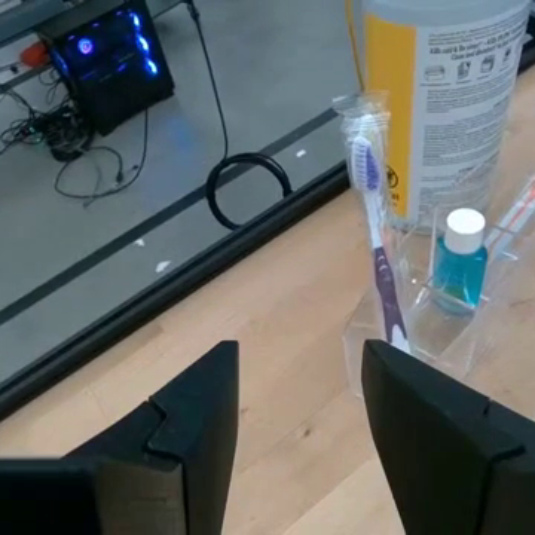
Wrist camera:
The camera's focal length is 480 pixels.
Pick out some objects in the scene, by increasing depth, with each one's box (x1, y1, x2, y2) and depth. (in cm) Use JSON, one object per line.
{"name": "purple toothbrush", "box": [351, 135, 409, 352], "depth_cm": 22.6}
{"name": "small blue bottle", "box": [432, 208, 487, 314], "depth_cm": 31.4}
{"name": "black computer tower", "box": [39, 0, 174, 135], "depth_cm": 220.6}

